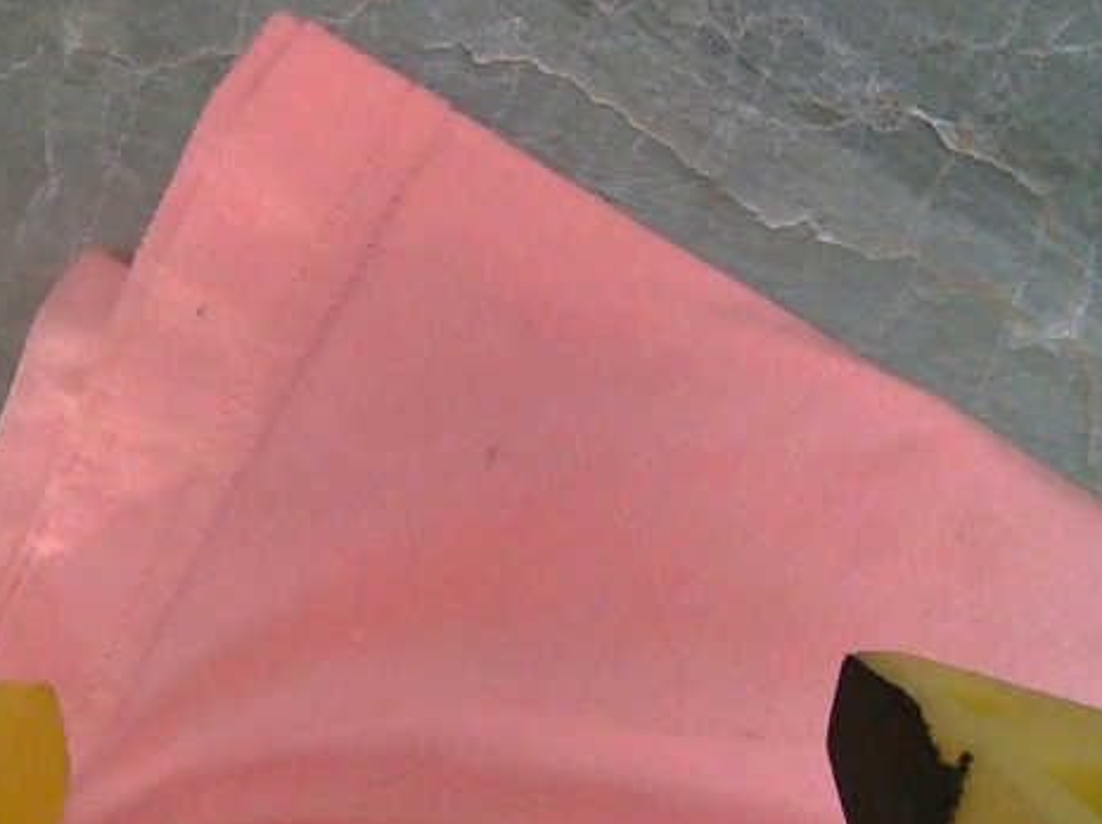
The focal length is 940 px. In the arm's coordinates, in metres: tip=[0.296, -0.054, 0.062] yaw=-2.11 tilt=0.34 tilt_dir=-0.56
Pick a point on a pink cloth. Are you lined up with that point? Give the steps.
Pink cloth: pixel (439, 545)
Where the gripper would land: (443, 555)
Offset right in the image: about 0.000 m
Offset up in the image: about 0.002 m
Image right, in the arm's axes = (cos(yaw), sin(yaw)) = (cos(-2.11), sin(-2.11)) = (-0.513, -0.858)
Image up, in the arm's axes = (-sin(yaw), cos(yaw)) = (0.858, -0.513)
Move = offset right * image right + offset up * image up = 0.000 * (-0.513, -0.858) + 0.002 * (0.858, -0.513) = (0.002, -0.001) m
Goal = tip + move = (0.296, -0.054) + (0.002, -0.001) = (0.298, -0.055) m
Length of the move = sqrt(0.002^2 + (-0.001)^2) = 0.002 m
Lined up (within 0.02 m)? 0.002 < 0.02, so yes
